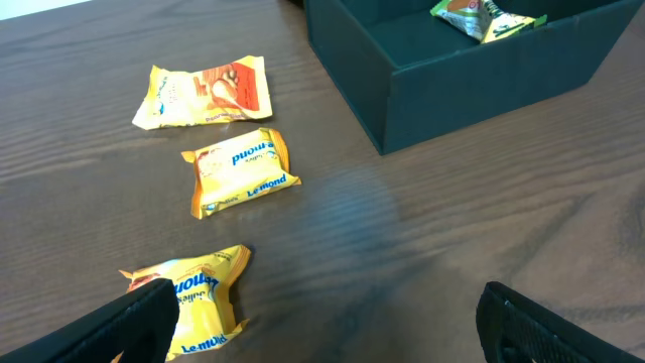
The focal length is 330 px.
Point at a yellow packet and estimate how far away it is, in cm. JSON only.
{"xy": [476, 15], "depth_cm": 32.8}
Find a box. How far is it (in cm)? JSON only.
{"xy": [424, 81], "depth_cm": 21.1}
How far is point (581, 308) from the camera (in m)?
0.19
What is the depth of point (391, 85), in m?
0.20
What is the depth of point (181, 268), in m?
0.19
